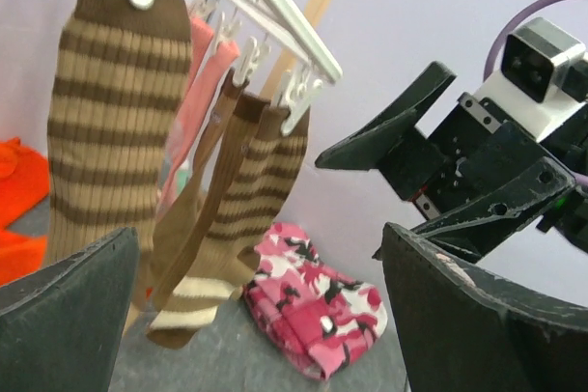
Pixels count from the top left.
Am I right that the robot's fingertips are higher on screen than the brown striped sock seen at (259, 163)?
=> No.
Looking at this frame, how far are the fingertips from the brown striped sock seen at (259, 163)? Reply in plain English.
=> The Euclidean distance from the gripper fingertips to the brown striped sock seen at (259, 163) is 21.6 centimetres.
